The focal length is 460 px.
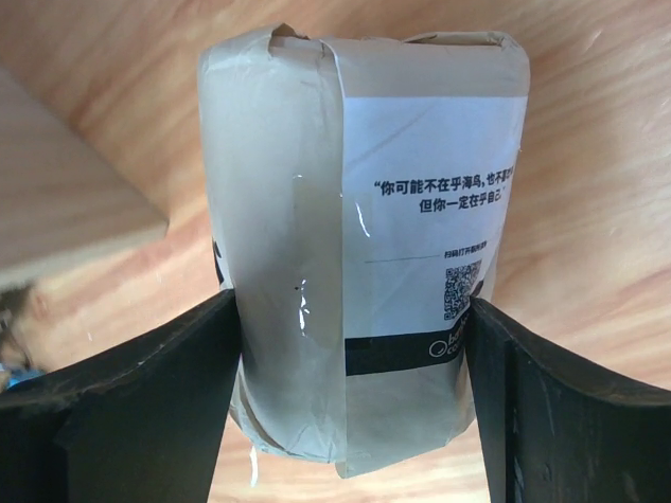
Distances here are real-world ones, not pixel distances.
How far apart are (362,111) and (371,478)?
0.233 m

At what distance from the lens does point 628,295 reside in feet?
0.555

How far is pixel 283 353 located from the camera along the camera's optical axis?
0.121 metres

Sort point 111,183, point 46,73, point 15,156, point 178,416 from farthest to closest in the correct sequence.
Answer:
point 46,73
point 111,183
point 15,156
point 178,416

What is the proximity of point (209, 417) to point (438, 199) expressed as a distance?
0.080 meters

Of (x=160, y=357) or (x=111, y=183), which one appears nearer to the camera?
(x=160, y=357)

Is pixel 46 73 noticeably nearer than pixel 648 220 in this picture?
No

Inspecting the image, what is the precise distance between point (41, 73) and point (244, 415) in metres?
0.277

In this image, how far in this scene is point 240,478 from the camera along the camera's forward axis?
319mm

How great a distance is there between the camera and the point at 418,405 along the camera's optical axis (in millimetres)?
124

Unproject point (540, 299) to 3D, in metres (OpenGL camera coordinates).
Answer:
(0.087, -0.020, -0.186)

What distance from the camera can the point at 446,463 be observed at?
23.2cm

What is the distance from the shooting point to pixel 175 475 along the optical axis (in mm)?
100

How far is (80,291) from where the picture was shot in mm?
346

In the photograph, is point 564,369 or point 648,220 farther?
point 648,220

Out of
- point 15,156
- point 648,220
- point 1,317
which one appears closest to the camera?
point 648,220

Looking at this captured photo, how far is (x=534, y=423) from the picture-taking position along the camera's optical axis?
82mm

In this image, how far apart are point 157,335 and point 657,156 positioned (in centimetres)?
17.0

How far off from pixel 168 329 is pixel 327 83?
0.068m

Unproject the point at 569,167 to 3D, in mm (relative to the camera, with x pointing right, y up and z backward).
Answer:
(90, 32, -167)

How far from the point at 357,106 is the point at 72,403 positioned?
0.228 ft

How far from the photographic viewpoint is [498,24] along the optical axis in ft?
0.544

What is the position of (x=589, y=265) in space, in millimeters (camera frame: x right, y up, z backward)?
(101, -6, -173)
